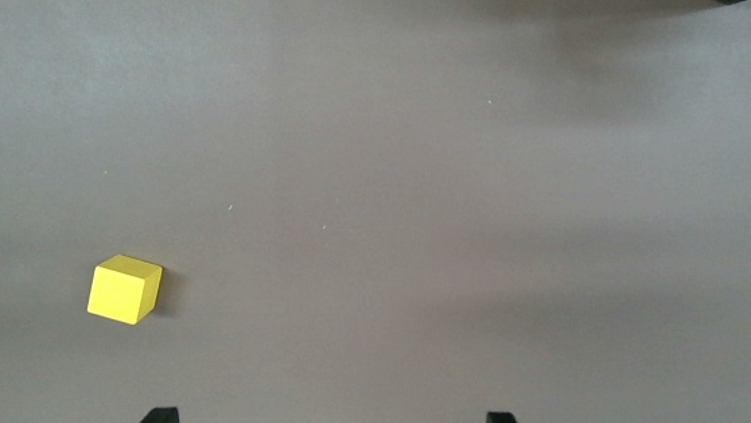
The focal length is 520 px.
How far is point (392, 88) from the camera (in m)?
0.51
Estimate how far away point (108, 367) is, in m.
0.57
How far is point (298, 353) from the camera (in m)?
0.57
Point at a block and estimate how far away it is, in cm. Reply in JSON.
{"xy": [124, 287], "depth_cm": 50.4}
